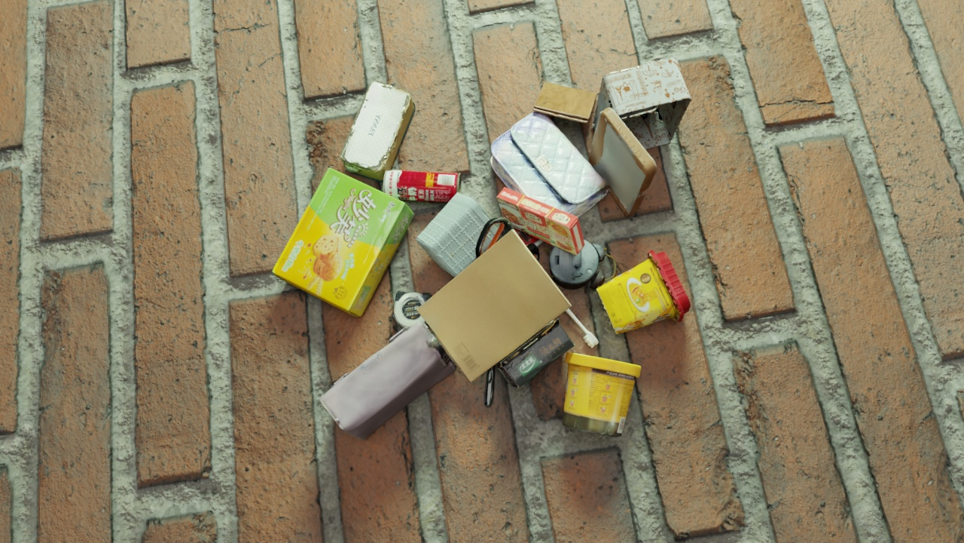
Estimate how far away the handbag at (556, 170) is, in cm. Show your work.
Edge pixels: (511, 127), (586, 211)
True size: about 19.7 cm
Size in pixels = sqrt((586 - 511)^2 + (211 - 127)^2) = 113 px
Focal length: about 690 px
Depth = focal length * true size / size in pixels = 690 * 19.7 / 113 = 120.3 cm
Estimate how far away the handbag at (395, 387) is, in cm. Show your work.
Edge pixels: (334, 421), (438, 342)
True size: about 20.5 cm
Size in pixels = sqrt((438 - 334)^2 + (421 - 342)^2) = 131 px
Depth = focal length * true size / size in pixels = 690 * 20.5 / 131 = 108.0 cm
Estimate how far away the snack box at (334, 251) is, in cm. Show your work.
Edge pixels: (372, 186), (314, 296)
True size: about 21.0 cm
Size in pixels = sqrt((372 - 314)^2 + (296 - 186)^2) = 124 px
Depth = focal length * true size / size in pixels = 690 * 21.0 / 124 = 116.9 cm
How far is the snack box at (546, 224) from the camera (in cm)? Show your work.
Edge pixels: (497, 200), (583, 238)
True size: about 15.5 cm
Size in pixels = sqrt((583 - 497)^2 + (238 - 200)^2) = 94 px
Depth = focal length * true size / size in pixels = 690 * 15.5 / 94 = 113.8 cm
